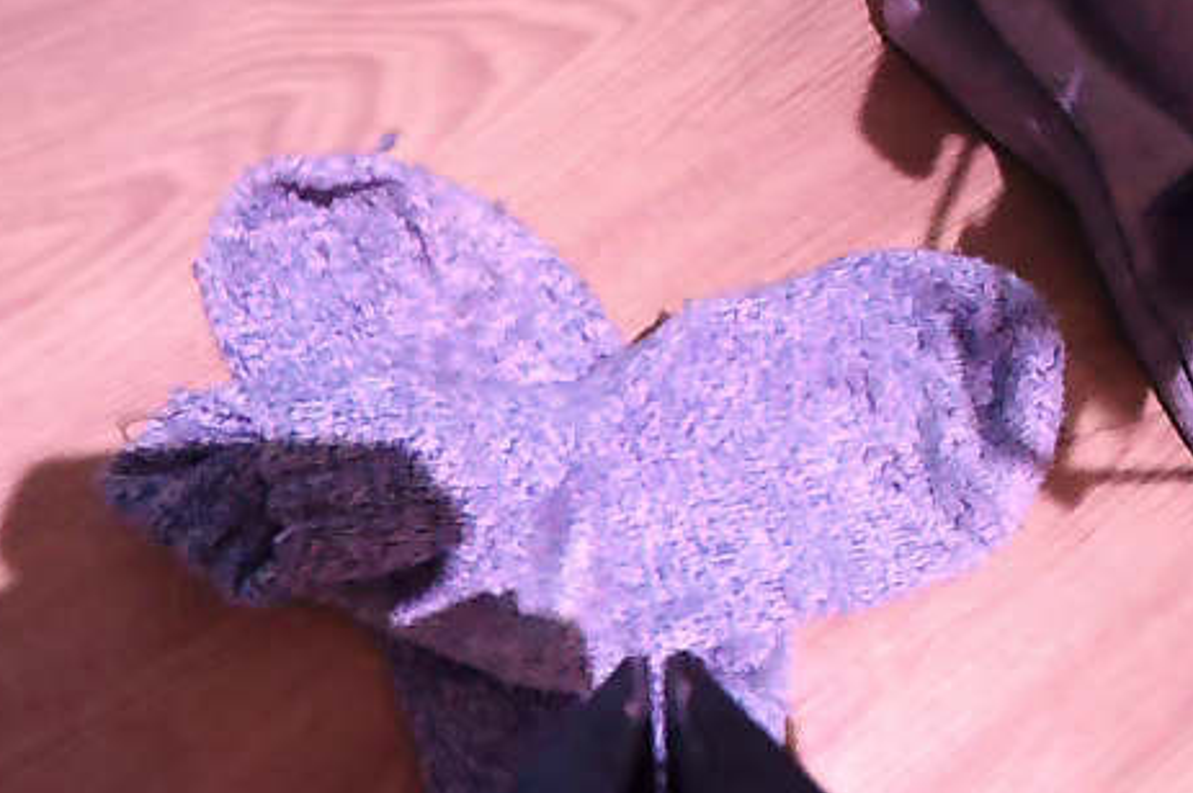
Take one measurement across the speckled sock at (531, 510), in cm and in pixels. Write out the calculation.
Physical size ≈ 18.4 cm
Endpoints: (136, 441), (928, 580)
Size in the image = sqrt((928 - 136)^2 + (580 - 441)^2) = 804 px
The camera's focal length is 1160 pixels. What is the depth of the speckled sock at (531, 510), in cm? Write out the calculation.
Depth = focal length * physical size / size in the image = 1160 * 18.4 / 804 = 26.5 cm
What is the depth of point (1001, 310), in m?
0.285
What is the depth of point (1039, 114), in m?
0.314
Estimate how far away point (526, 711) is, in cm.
25.1
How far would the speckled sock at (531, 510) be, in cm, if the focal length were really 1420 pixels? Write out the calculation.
Depth = focal length * physical size / size in the image = 1420 * 18.4 / 804 = 32.5 cm
